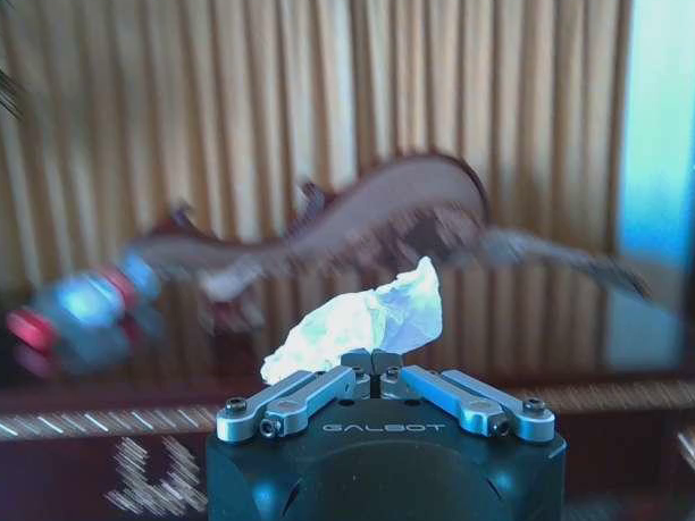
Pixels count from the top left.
From the viewpoint of this photo, the point at <318, 175> is two hundred forty-eight centimetres away.
From where the picture was taken, the point at <9, 501> is about forty-three centimetres away.
The photo places the point at <612, 225> at a depth of two hundred fifty-six centimetres.
Measured from the camera, the point at <206, 36> is two hundred thirty-three centimetres away.
The z-distance from the camera to the point at <478, 0> is two hundred thirty-eight centimetres.
Seen from the camera, the point at <53, 185> lies at a depth of two hundred forty-three centimetres.
The distance between the camera and the point at <31, 428> comes out to forty-one centimetres.
The vector from the point at <31, 428> to the point at <318, 175> has a length of two hundred sixteen centimetres.
